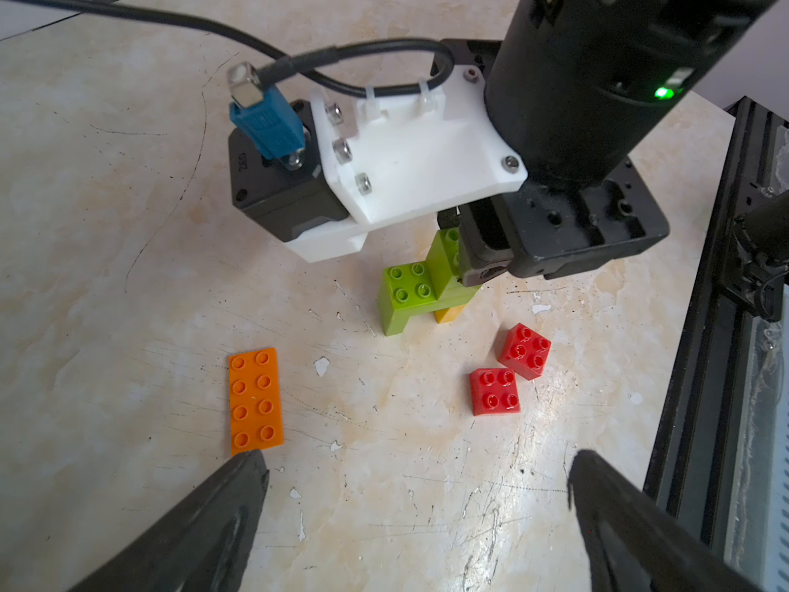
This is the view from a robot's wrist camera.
Of the orange brick located at column 255, row 399 or the giraffe, which would a left-moving sweep hit last?
1. the giraffe
2. the orange brick
2.
Suppose the photo is turned upside down. Does the giraffe end up nearer the top than the orange brick located at column 255, row 399?
1. yes
2. no
2.
In a horizontally flipped copy of this photo, is the giraffe to the right or left of the orange brick located at column 255, row 399?
1. right
2. left
2.
